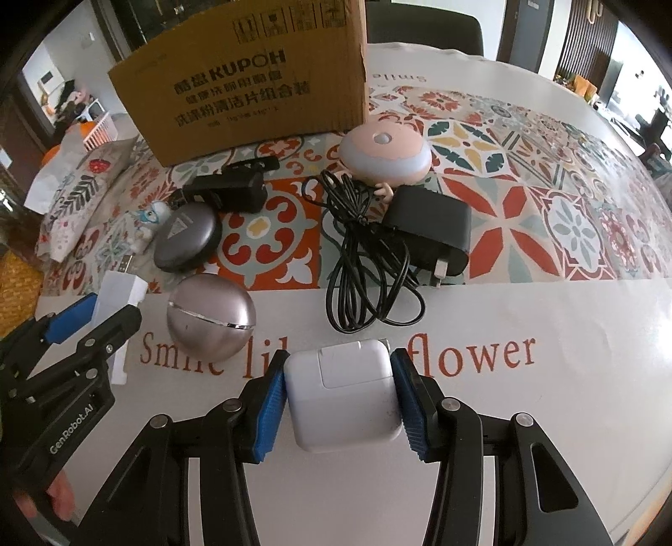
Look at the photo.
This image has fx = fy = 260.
### How far off is pixel (x=272, y=171) from whoever took this picture in centimetres?
20.3

### How far off is pixel (x=491, y=143) from whoever took this picture in centimetres?
20.4

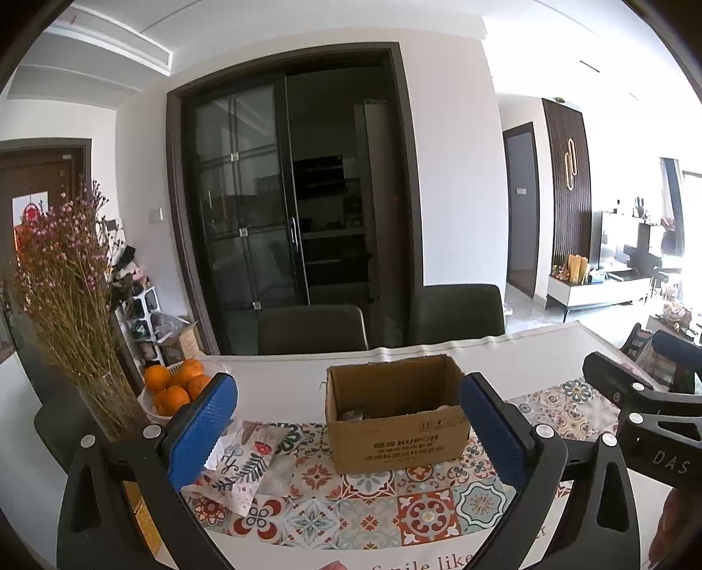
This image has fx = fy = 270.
### How far off is pixel (x=438, y=170) from whoever took this picture in centimetres?
136.8

### How far off is pixel (x=299, y=237) from whoever took this picture in centimetres?
162.5

